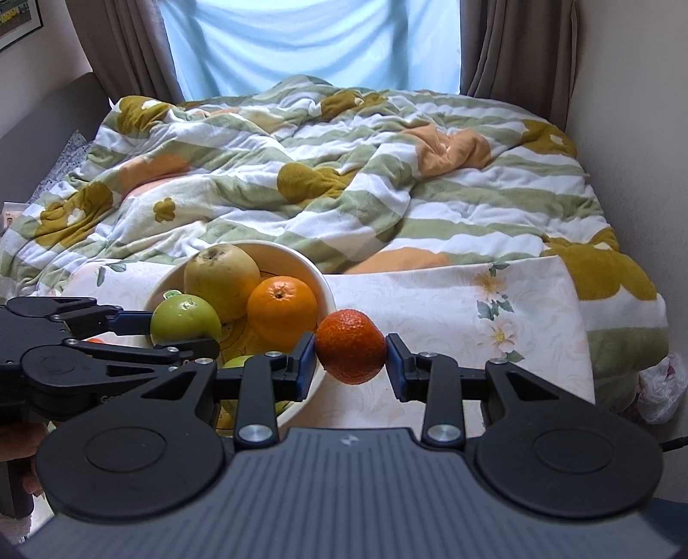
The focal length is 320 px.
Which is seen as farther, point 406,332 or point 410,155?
point 410,155

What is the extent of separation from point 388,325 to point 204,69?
1571 millimetres

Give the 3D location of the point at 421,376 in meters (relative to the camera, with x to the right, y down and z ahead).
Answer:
(0.023, 0.036, 0.096)

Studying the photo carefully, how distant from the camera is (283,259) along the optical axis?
0.298 m

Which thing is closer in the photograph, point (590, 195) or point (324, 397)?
point (324, 397)

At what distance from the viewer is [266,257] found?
0.306 meters

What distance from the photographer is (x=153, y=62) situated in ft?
3.389

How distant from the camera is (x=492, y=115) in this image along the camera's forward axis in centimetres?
87.1

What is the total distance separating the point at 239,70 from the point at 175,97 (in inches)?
13.08

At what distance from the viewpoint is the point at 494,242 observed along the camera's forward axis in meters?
0.507

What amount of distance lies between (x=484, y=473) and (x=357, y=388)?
209 mm

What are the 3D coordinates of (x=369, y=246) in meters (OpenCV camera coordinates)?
(0.037, -0.031, 0.553)

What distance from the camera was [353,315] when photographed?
0.131 metres

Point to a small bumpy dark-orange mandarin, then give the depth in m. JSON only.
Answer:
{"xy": [351, 346], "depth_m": 0.122}

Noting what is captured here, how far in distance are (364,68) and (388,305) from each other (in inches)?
49.74

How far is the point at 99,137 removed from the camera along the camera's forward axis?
82.4 centimetres

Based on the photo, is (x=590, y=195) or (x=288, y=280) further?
(x=590, y=195)

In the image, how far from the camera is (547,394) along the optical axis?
6.7 cm
